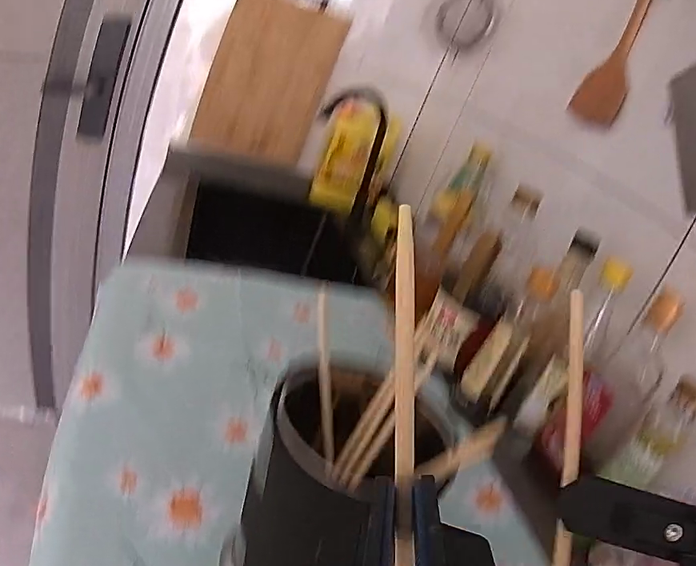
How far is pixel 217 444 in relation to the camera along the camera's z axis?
40.8 cm

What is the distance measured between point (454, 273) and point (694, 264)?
0.997ft

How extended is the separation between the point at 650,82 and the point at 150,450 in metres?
0.681

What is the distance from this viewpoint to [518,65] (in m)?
0.783

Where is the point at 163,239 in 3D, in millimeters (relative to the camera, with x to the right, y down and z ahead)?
(-283, -73, 723)

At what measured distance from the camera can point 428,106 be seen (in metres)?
1.090

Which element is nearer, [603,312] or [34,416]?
[603,312]

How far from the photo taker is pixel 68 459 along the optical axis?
338 millimetres

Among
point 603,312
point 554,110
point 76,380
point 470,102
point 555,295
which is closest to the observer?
point 76,380

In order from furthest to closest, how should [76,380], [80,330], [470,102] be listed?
[80,330], [470,102], [76,380]

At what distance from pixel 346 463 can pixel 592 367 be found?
1.044 ft

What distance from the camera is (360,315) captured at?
0.702 metres

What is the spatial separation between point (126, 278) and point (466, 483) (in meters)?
0.476

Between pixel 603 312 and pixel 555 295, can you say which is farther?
pixel 555 295

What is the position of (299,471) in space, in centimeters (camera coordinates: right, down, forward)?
(-2.3, 8.4, 21.1)

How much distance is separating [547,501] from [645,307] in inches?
9.49

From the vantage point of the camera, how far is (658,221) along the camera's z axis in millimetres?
469

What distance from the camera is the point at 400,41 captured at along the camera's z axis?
1.029m

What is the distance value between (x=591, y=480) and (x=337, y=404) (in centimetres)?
17.8

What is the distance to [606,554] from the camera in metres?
0.352

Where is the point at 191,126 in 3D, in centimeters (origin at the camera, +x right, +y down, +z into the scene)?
(-34.4, -35.0, 101.1)

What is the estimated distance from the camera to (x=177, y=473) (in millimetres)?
366

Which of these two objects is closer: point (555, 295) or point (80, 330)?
point (555, 295)
